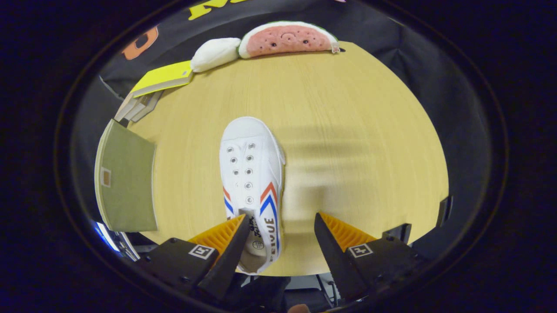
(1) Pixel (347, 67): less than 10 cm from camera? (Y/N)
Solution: N
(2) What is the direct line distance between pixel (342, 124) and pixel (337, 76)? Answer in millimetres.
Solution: 161 mm
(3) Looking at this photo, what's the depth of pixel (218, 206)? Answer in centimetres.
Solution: 17.9 cm
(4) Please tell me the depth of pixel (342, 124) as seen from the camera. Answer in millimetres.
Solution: 199 mm
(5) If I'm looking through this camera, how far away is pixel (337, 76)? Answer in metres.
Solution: 0.242 m
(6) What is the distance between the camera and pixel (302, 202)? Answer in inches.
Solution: 6.6 in
